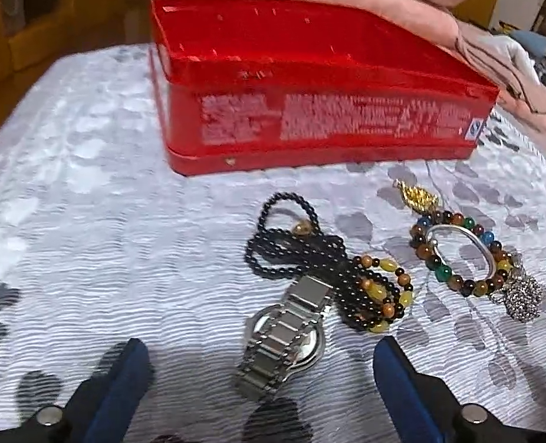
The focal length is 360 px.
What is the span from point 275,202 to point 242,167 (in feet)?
0.140

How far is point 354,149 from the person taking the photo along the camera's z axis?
0.226 metres

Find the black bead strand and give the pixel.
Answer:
[298,251]

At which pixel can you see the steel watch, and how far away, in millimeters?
[282,345], 120 millimeters

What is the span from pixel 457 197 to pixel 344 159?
0.278 ft

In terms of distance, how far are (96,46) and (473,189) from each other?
2110mm

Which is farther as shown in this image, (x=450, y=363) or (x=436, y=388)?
(x=450, y=363)

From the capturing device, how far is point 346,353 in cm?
13.4

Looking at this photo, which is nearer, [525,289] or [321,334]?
[321,334]

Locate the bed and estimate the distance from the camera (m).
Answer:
[56, 208], 0.167 m

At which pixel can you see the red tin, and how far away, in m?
(319,104), 0.192 m

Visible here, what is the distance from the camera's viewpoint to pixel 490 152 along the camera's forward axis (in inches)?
11.61

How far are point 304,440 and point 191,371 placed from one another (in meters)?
0.047

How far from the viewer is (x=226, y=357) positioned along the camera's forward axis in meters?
0.126

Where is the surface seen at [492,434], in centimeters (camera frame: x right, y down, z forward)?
(4.9, 4.6, 5.9)

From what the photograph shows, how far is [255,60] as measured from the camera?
0.164 metres

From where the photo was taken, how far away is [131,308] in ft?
0.438

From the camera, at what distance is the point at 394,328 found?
14.7 cm

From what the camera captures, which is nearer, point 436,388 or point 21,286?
point 436,388

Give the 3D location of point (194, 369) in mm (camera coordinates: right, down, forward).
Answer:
(-28, 53, 120)

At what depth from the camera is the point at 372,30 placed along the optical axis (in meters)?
0.372
